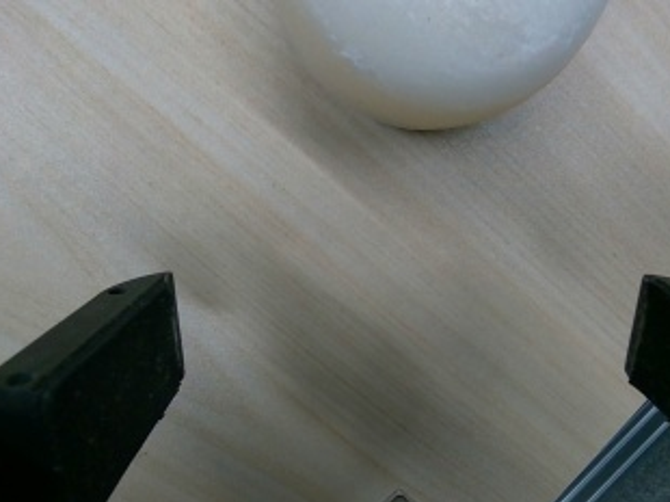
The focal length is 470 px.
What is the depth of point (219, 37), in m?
0.112
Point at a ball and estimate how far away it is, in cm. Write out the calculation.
Position in the image: (444, 57)
Endpoints: (305, 64), (565, 64)
Span in pixels = 565 - 305 = 260 px
Actual span ~ 4.9 cm
Depth = focal length * actual span / span in pixels = 470 * 4.9 / 260 = 8.9 cm
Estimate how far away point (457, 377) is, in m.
0.135
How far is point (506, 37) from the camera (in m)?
0.081
